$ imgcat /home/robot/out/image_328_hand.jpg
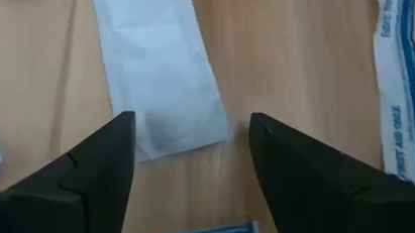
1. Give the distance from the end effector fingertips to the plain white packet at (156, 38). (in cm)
3.6
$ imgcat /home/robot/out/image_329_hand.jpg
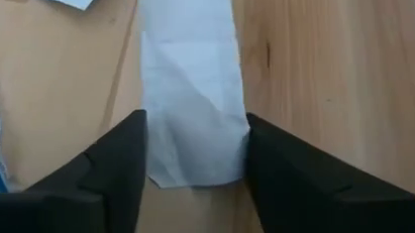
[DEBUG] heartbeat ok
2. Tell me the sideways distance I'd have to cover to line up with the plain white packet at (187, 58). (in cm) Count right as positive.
-0.2
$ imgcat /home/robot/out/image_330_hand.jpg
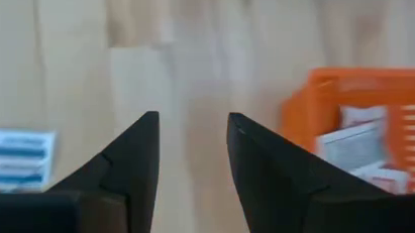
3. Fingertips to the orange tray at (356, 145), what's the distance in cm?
16.4
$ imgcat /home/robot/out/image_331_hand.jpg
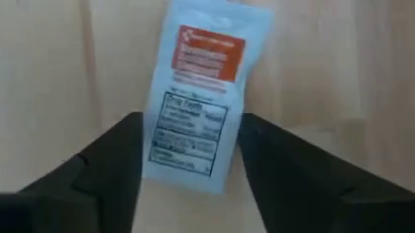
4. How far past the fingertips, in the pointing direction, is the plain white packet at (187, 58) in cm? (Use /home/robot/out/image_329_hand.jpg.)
0.9
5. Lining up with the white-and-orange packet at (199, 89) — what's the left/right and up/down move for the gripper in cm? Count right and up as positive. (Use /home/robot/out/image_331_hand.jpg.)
(0.1, 1.3)
